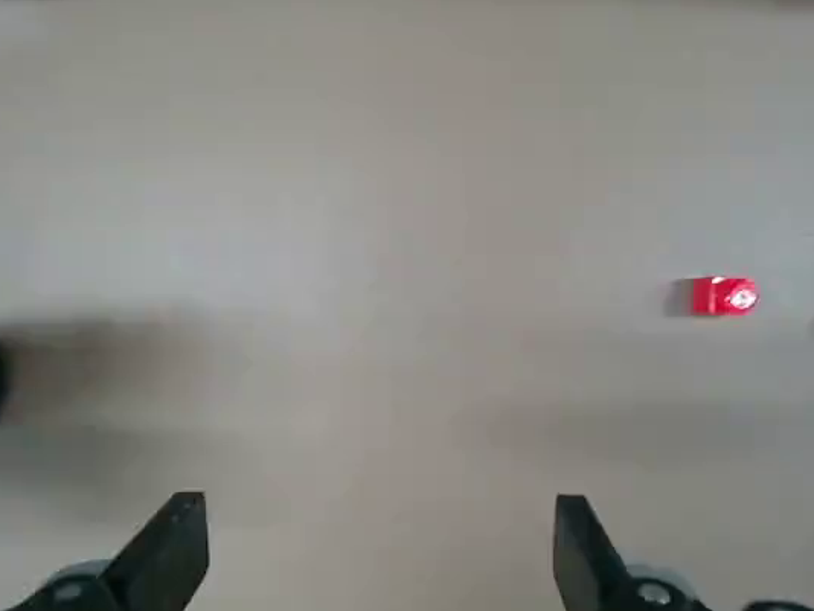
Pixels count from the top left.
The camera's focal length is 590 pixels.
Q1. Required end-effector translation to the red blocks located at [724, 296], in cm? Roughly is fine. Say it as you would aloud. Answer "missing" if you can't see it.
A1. Right twenty-six centimetres, up two centimetres, forward thirty-five centimetres

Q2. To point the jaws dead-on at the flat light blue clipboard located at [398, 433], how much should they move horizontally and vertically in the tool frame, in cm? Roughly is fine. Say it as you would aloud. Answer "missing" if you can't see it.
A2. missing

